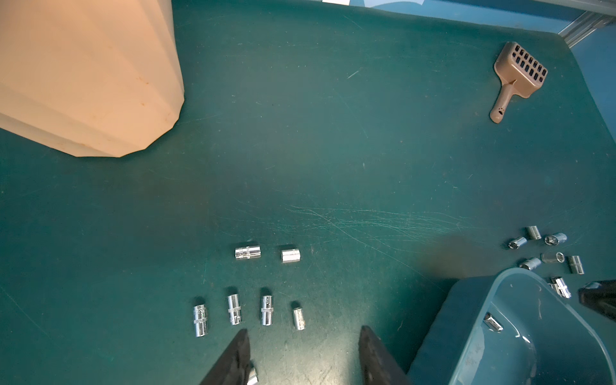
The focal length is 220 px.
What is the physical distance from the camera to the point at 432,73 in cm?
35.1

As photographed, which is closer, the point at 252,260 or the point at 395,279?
the point at 252,260

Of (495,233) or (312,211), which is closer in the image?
(312,211)

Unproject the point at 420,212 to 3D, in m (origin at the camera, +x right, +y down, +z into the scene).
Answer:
(0.151, 0.014, 0.283)

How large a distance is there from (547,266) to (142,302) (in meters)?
0.514

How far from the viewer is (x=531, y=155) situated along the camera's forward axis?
1.175 feet

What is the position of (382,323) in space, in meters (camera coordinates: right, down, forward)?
(0.086, 0.126, 0.238)

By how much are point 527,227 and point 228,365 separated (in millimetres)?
432

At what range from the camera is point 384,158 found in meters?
0.291

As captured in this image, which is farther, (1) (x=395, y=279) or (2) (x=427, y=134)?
(2) (x=427, y=134)

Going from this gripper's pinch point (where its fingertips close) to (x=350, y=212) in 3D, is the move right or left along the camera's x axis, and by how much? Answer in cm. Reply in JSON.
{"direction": "right", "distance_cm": 5.5}

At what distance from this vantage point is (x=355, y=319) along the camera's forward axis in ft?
0.764

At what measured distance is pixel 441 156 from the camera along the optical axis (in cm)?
31.4

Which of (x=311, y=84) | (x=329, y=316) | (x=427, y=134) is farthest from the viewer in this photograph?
(x=427, y=134)

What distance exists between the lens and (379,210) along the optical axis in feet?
0.886

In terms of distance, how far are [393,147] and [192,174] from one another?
0.256m

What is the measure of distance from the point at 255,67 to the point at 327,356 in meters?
0.327

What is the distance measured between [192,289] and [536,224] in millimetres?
477

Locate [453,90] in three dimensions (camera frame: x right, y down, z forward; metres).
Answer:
(0.243, -0.169, 0.352)

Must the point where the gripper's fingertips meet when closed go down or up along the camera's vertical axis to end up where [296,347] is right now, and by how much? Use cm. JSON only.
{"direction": "down", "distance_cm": 8.5}

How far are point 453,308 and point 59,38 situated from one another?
1.201 ft

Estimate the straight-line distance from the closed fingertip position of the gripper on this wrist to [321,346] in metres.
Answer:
0.153

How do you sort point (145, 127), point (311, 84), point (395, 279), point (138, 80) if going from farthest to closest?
1. point (311, 84)
2. point (395, 279)
3. point (145, 127)
4. point (138, 80)

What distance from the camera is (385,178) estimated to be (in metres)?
0.283

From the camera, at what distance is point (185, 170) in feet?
0.751

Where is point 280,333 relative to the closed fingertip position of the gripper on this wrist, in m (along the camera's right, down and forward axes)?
(-0.024, 0.072, 0.118)

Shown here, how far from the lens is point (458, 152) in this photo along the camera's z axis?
323 millimetres
